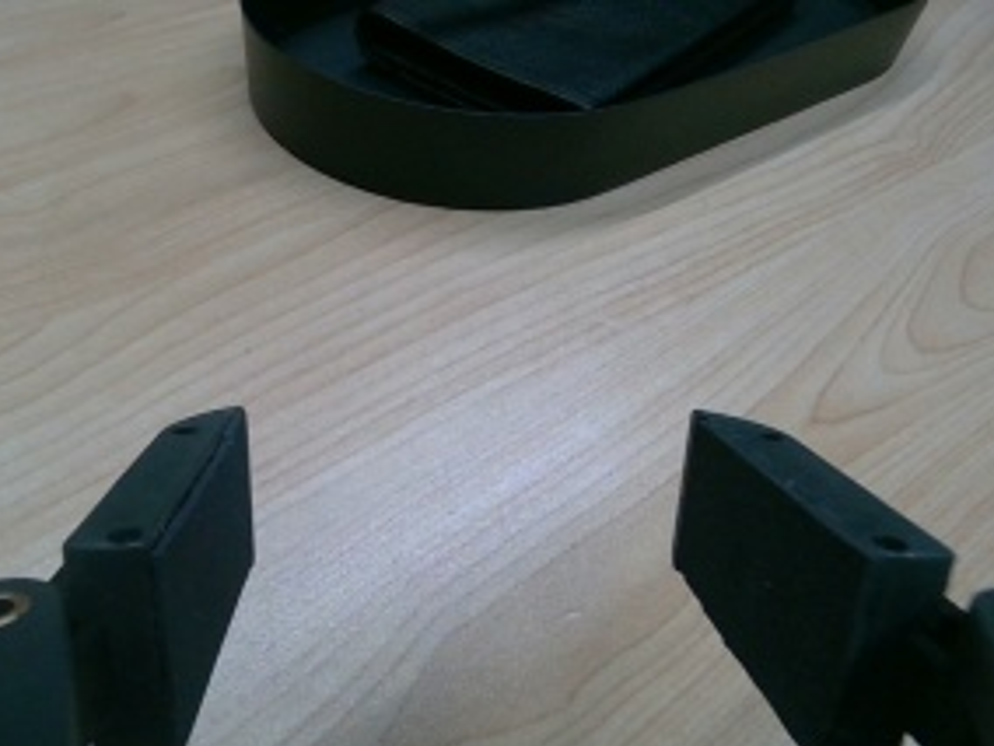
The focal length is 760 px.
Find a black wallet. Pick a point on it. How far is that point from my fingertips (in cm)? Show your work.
Where the fingertips would meet: pixel (457, 471), depth ≈ 11.4 cm
Black wallet: pixel (491, 54), depth ≈ 24.6 cm
Forward = object depth − fingertip depth = 24.6 − 11.4 = 13.2 cm
Right of the fingertips ≈ 2.3 cm
Down from the fingertips ≈ -12.7 cm
Total distance = √(forward² + right² + down²) = √(13.2² + 2.3² + (-12.7)²) = 18.5 cm
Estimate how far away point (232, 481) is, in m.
0.09
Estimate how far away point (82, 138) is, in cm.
23.9
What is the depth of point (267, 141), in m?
0.24
